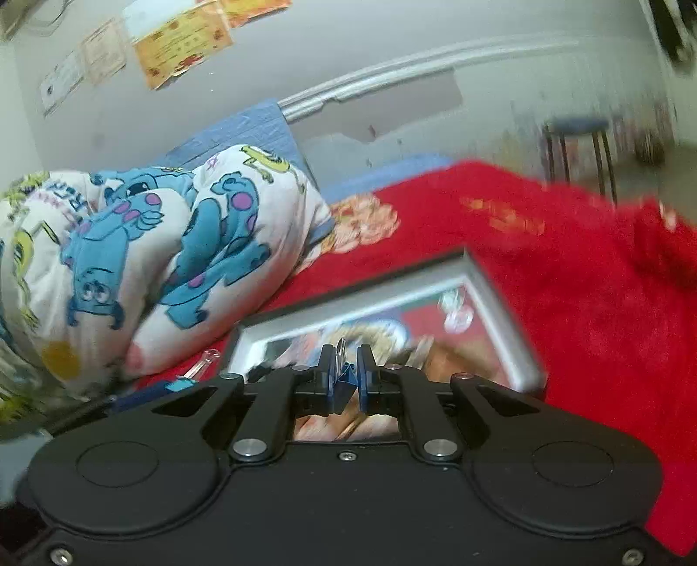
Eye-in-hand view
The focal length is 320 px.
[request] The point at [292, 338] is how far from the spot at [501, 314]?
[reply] Approx. 26.3 cm.
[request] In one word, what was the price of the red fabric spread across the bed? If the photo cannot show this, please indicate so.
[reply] Unknown
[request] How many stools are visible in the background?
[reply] One stool
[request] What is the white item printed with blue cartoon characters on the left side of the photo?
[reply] It is a piece of soft, bunched-up bedding, such as a quilt or pillow.
